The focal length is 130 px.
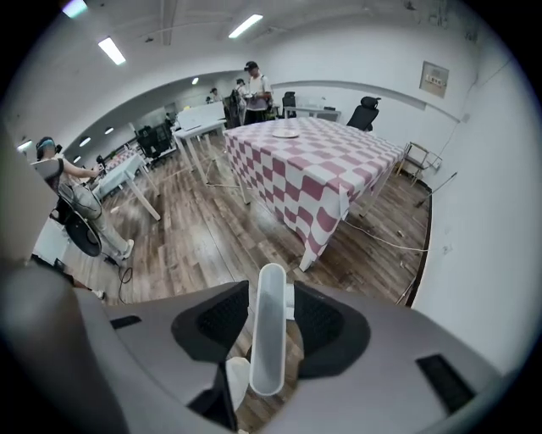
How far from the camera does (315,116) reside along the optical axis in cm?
205.8

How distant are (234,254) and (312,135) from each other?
1019mm

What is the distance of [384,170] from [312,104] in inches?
119.73

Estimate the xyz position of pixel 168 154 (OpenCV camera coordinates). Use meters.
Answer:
(-3.314, -2.152, 3.234)

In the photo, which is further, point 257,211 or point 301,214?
point 257,211

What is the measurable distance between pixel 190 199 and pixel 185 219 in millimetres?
355

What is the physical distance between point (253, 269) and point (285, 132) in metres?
0.942

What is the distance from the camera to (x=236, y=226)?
1.211m

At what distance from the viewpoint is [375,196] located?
98.3 cm

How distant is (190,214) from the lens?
4.475 ft

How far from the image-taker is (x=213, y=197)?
1532 millimetres

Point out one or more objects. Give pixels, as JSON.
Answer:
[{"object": "handle", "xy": [268, 326]}]

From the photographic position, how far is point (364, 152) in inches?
19.14

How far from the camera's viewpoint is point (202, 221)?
128.1cm

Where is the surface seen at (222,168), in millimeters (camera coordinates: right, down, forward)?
(-821, -902, 2027)

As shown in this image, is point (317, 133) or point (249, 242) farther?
point (249, 242)

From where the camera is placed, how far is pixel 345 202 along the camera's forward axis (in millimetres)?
322

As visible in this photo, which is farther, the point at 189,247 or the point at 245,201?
the point at 245,201
